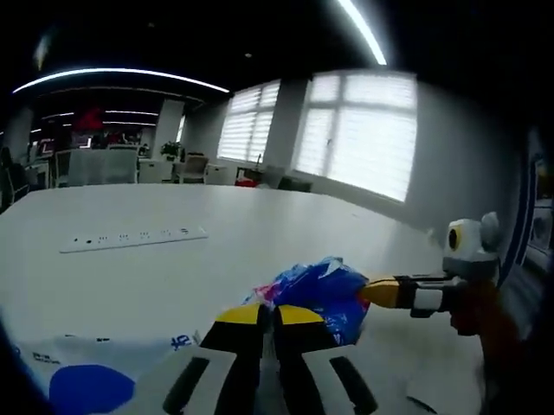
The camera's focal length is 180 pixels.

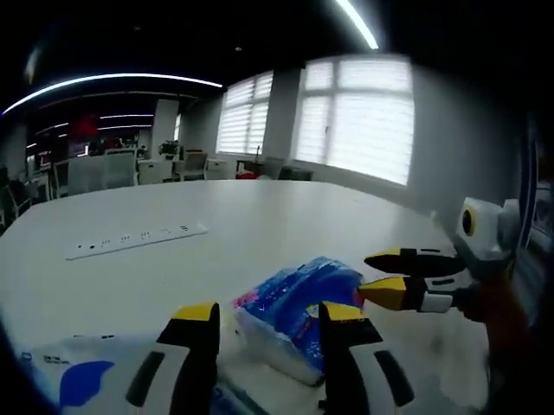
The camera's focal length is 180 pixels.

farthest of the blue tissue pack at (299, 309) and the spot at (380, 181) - The spot at (380, 181).
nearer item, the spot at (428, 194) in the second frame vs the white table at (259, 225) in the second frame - The white table at (259, 225) in the second frame.
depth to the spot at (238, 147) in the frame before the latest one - 370 cm.
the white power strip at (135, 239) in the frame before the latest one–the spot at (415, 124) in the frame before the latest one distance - 254 cm.
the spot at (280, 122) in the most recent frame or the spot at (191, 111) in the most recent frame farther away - The spot at (191, 111) in the most recent frame.
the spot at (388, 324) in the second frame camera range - 17 cm.
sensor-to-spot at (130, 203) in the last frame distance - 43 cm.
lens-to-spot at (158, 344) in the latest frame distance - 5 cm.
